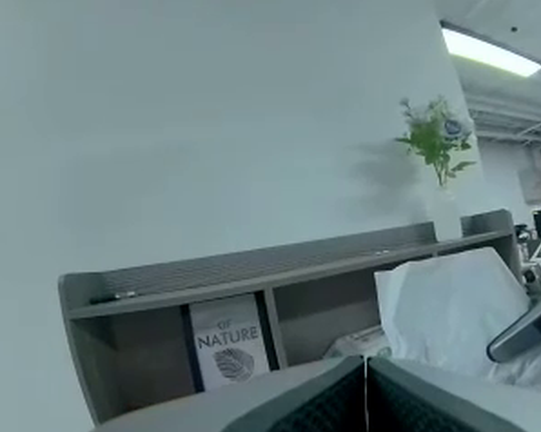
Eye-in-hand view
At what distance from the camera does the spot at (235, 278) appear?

52.6 cm

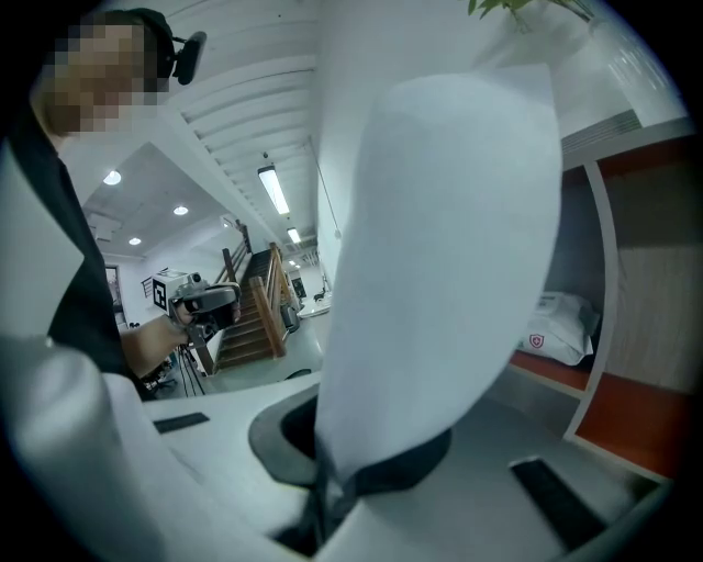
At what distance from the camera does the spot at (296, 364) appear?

210.5 cm

